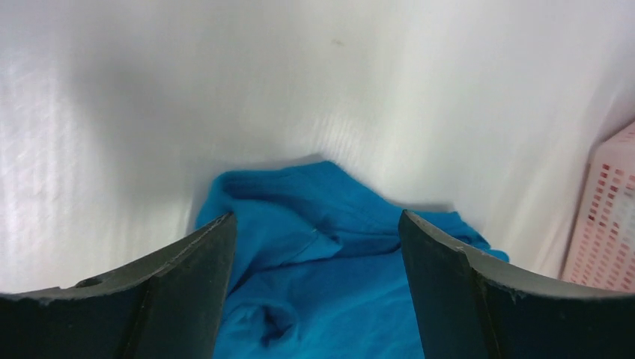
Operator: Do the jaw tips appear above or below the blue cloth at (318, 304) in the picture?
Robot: The jaw tips appear above the blue cloth at (318, 304) in the picture.
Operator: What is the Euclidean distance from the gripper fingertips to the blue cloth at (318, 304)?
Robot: My estimate: 8.3 centimeters.
